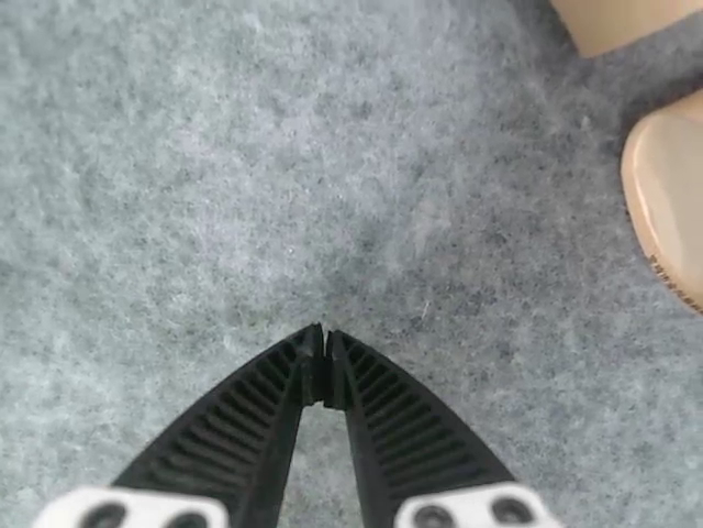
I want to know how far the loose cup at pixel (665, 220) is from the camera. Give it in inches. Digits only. 5.4
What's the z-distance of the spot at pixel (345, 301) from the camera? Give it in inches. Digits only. 5.6
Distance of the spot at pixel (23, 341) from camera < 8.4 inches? Yes.
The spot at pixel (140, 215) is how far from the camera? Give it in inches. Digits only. 5.4
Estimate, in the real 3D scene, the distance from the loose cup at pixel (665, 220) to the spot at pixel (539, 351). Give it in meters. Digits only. 0.050
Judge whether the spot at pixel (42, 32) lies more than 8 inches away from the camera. No.
